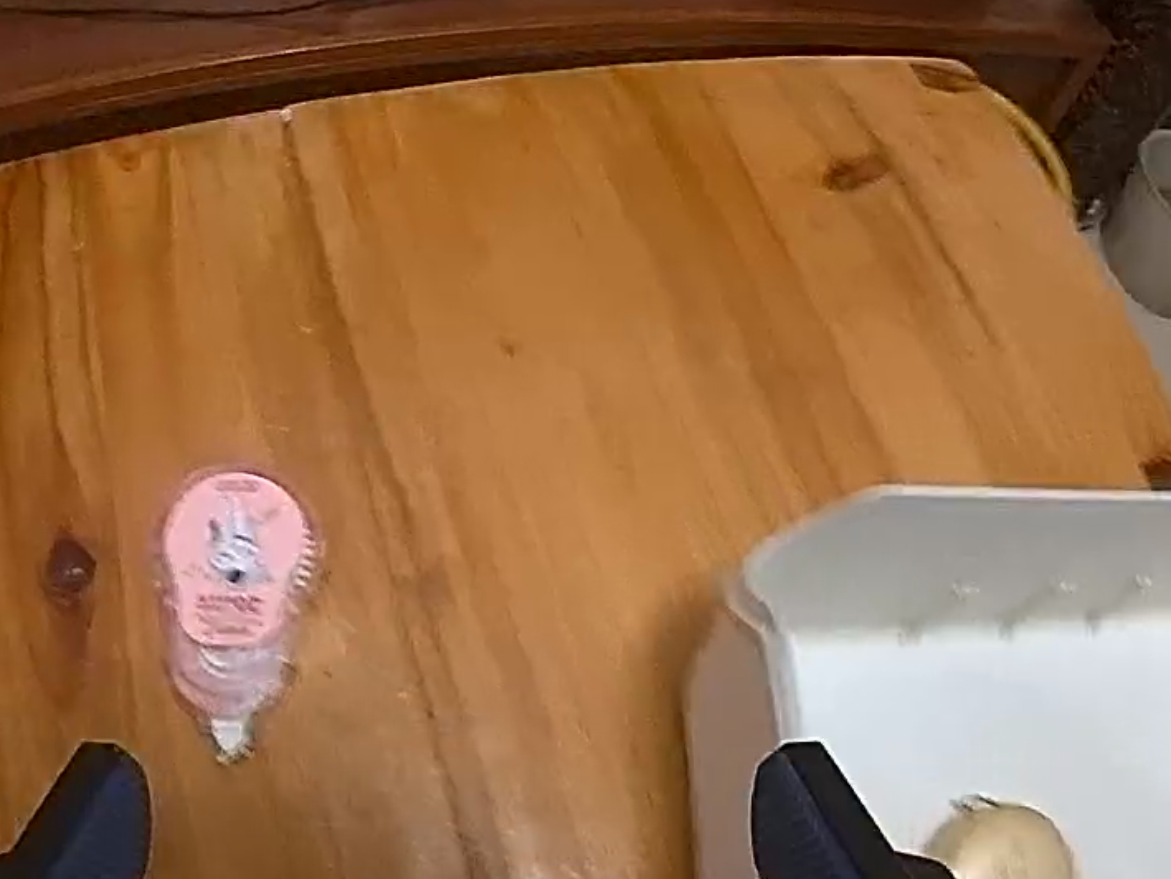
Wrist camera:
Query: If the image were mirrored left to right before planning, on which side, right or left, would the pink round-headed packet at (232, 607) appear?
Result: right
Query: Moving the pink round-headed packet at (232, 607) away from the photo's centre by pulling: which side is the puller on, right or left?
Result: left
